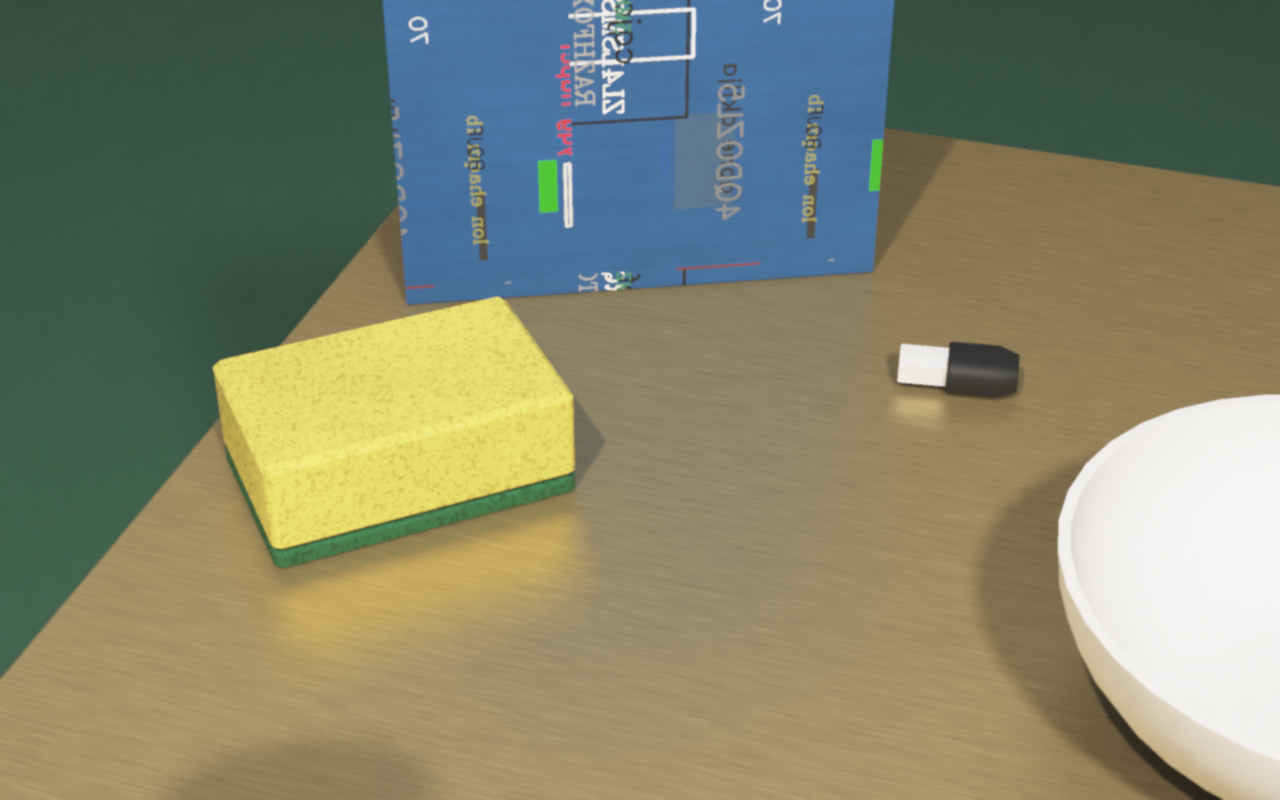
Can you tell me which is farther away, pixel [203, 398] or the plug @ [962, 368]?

pixel [203, 398]

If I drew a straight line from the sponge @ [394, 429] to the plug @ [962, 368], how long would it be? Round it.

approximately 18 cm

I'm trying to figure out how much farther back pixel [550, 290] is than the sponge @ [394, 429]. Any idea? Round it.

approximately 12 cm

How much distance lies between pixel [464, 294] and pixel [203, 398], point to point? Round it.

approximately 112 cm

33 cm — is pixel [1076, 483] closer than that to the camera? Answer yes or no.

no

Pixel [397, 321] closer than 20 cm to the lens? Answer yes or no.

no

